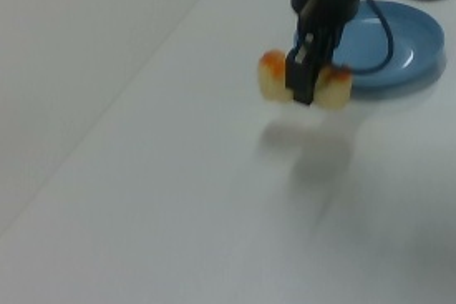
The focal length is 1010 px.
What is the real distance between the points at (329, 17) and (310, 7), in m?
0.022
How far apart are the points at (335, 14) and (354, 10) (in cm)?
2.6
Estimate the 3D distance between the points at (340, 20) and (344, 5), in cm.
1.9
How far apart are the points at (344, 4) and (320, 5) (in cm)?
2.5
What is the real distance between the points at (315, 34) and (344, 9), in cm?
4.2
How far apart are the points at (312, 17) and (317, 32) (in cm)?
2.0
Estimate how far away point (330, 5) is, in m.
1.055
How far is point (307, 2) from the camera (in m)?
1.061
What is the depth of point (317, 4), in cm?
105.6
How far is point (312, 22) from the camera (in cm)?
107.3
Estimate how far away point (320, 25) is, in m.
1.073
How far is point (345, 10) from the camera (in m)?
1.065
